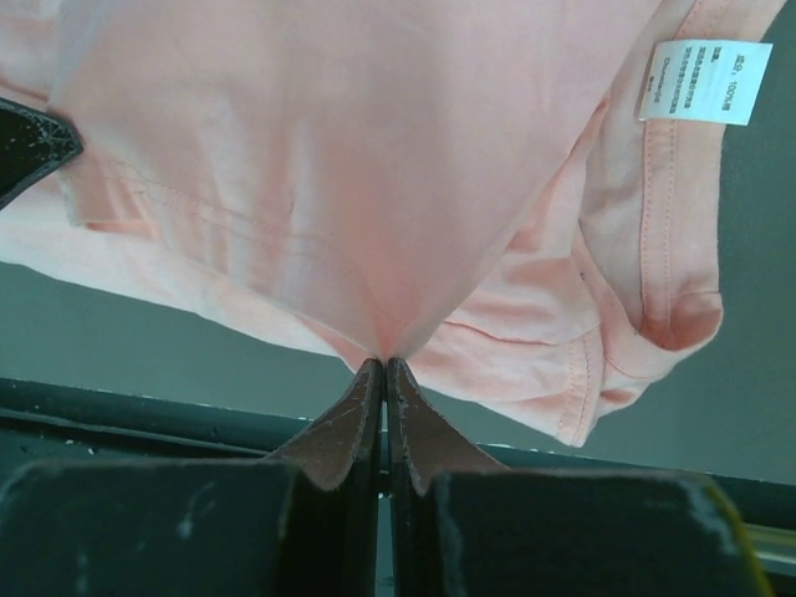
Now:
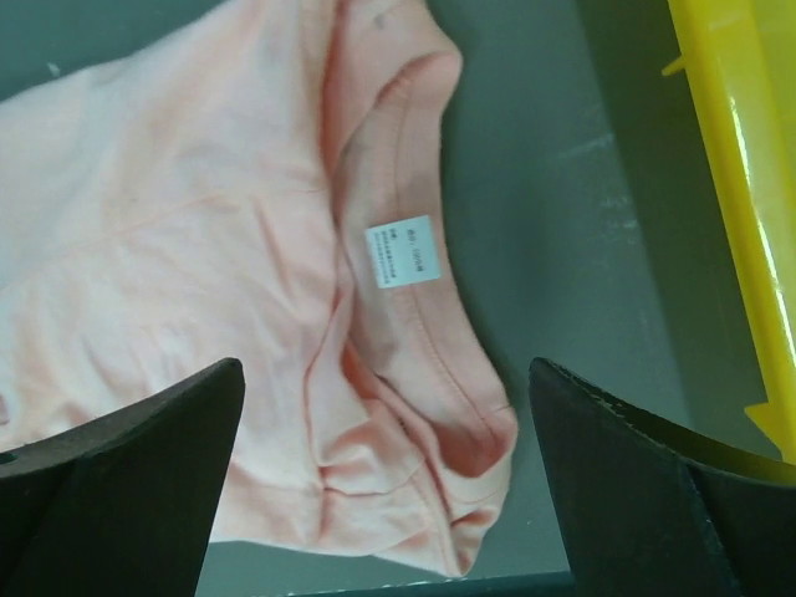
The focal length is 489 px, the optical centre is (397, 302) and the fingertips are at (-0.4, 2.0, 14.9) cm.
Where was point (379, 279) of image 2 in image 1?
[656, 106]
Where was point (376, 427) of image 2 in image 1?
[567, 272]
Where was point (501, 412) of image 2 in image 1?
[708, 296]
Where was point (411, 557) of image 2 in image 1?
[532, 416]
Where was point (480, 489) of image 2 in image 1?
[658, 366]
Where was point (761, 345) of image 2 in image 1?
out of view
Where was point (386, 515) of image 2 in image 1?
[536, 368]
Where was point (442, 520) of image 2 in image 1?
[597, 386]
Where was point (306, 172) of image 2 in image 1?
out of view
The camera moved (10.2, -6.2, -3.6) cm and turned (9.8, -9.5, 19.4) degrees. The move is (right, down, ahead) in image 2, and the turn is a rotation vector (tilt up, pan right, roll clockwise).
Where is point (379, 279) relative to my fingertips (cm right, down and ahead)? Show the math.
Same point in image 1: (656, 106)
Lens distortion: small
Corrected for the turn = (656, 106) rotated by (-9.8, 9.5, -19.4) degrees = (675, 95)
Parallax in x = 675 − 379 = 296 px
Pixels from centre = 675 − 397 = 278 px
Depth = (focal length × move right − pixels from centre × move ahead) ÷ parallax = (489 × 10.2 − 278 × (-3.6)) ÷ 296 = (4987.8 − (-1000.8)) ÷ 296 = 5988.6 ÷ 296 = 20.2 cm
Right of the camera = (x − centre x) × depth ÷ focal length = (379 − 397) × 20.2 ÷ 489 = -0.7 cm
Down from the camera = (y − centre y) × depth ÷ focal length = (279 − 302) × 20.2 ÷ 489 = -1.0 cm
From the fingertips = (right, down, depth) − fingertips = (-0.7, -1.0, 20.2) − (-0.4, 2.0, 14.9) = (-0.3, -3.0, 5.3) cm
Between the fingers? no
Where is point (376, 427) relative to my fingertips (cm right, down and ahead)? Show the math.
Same point in image 1: (567, 272)
Lens distortion: small
Corrected for the turn = (567, 272) rotated by (-9.8, 9.5, -19.4) degrees = (654, 282)
Parallax in x = 654 − 376 = 278 px
Pixels from centre = 654 − 397 = 257 px
Depth = (focal length × move right − pixels from centre × move ahead) ÷ parallax = (489 × 10.2 − 257 × (-3.6)) ÷ 278 = (4987.8 − (-925.2)) ÷ 278 = 5913 ÷ 278 = 21.3 cm
Right of the camera = (x − centre x) × depth ÷ focal length = (376 − 397) × 21.3 ÷ 489 = -0.9 cm
Down from the camera = (y − centre y) × depth ÷ focal length = (427 − 302) × 21.3 ÷ 489 = 5.4 cm
From the fingertips = (right, down, depth) − fingertips = (-0.9, 5.4, 21.3) − (-0.4, 2.0, 14.9) = (-0.5, 3.4, 6.4) cm
Between the fingers? no
